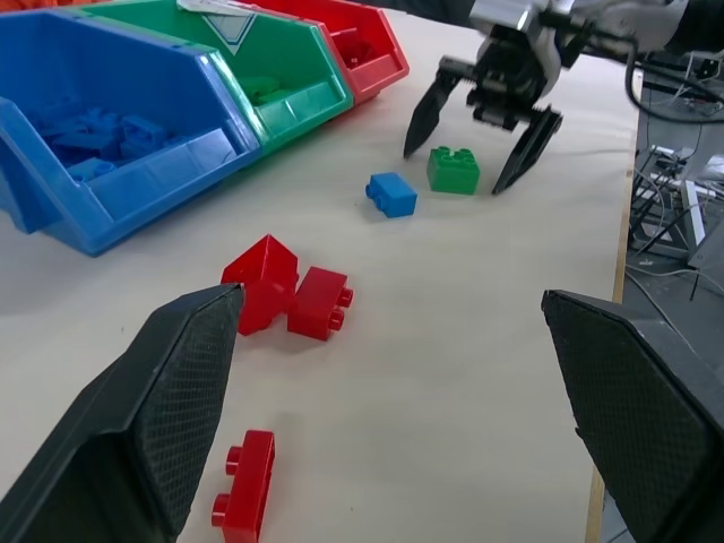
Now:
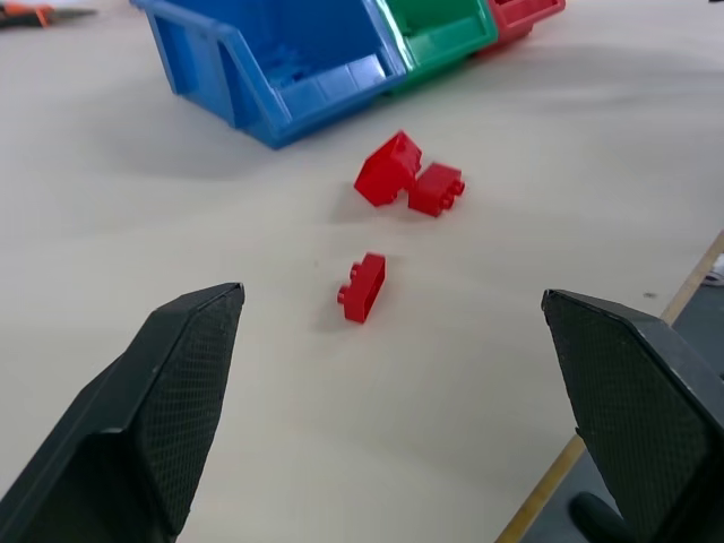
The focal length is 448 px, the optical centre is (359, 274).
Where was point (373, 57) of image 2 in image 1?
[219, 131]
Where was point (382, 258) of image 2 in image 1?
[270, 433]
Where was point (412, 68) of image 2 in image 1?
[266, 141]
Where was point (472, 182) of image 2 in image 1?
[359, 283]
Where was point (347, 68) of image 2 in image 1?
[187, 148]
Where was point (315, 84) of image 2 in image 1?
[143, 170]
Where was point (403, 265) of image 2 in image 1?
[295, 426]
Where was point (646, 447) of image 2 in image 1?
on the gripper
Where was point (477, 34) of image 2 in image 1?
[333, 100]
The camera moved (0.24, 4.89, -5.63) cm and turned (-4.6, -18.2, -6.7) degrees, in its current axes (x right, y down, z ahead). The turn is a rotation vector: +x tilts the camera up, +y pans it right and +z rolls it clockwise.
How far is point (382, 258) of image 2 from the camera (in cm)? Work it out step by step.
In image 1: (270, 433)
Lens distortion: small
Without the rotation = (270, 433) rotated by (4.6, 18.2, 6.7) degrees = (399, 388)
Shift in y = 388 − 258 = 130 px
Pixels from centre = 388 − 274 = 114 px
Depth = (focal length × move down − pixels from centre × move ahead) ÷ shift = (448 × 4.89 − 114 × (-5.63)) ÷ 130 = (2190.72 − (-641.82)) ÷ 130 = 2832.54 ÷ 130 = 21.8 cm
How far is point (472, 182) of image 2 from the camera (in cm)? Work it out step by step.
In image 1: (359, 283)
Lens distortion: small
Without the rotation = (359, 283) rotated by (4.6, 18.2, 6.7) degrees = (507, 255)
Shift in y = 255 − 182 = 73 px
Pixels from centre = 255 − 274 = -19 px
Depth = (focal length × move down − pixels from centre × move ahead) ÷ shift = (448 × 4.89 − (-19) × (-5.63)) ÷ 73 = (2190.72 − 106.97) ÷ 73 = 2083.75 ÷ 73 = 28.5 cm
